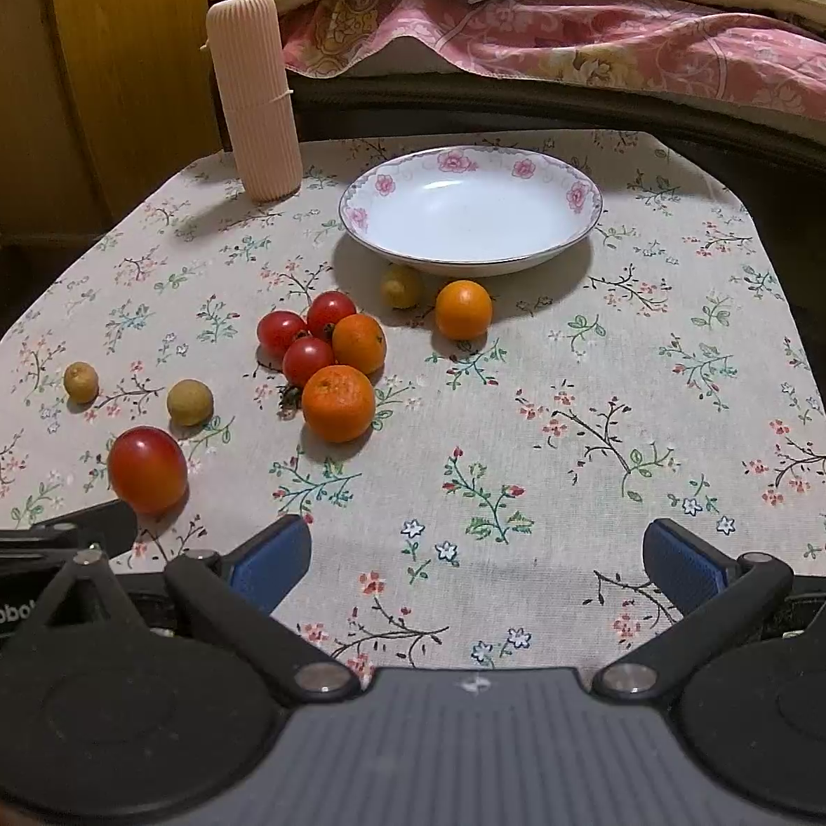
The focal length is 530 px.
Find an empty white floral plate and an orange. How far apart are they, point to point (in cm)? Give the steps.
Empty white floral plate: pixel (365, 191), depth ≈ 36.5 cm
Orange: pixel (464, 309), depth ≈ 27.9 cm
Gap across the image ≈ 13.1 cm
Depth gap = 36.5 - 27.9 = 8.6 cm
Total distance = sqrt(gap across the image^2 + depth gap^2) = sqrt(13.1^2 + 8.6^2) = 15.7 cm
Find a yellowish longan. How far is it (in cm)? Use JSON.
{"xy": [401, 286], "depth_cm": 29.7}
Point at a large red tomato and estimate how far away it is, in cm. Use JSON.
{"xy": [148, 469], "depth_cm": 20.4}
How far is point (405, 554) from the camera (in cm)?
21.2
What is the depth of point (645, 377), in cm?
27.2
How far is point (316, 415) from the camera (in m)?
0.235
